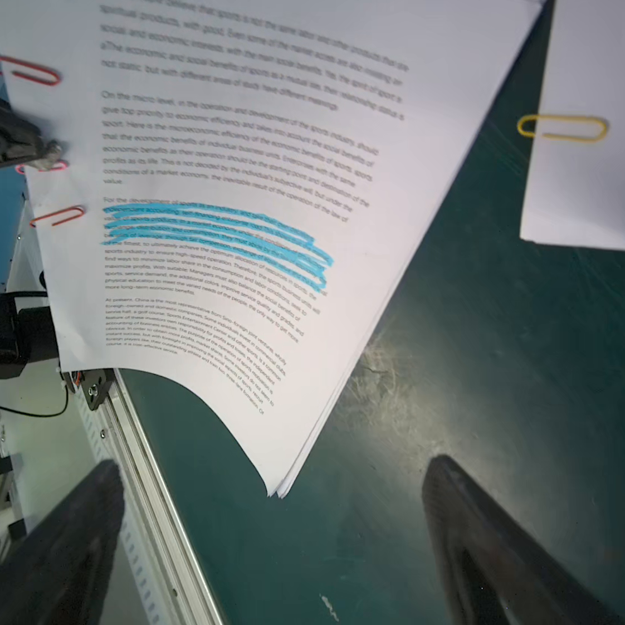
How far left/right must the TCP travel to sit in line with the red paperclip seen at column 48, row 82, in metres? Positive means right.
-0.088

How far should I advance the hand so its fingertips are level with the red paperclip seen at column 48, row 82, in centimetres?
10.0

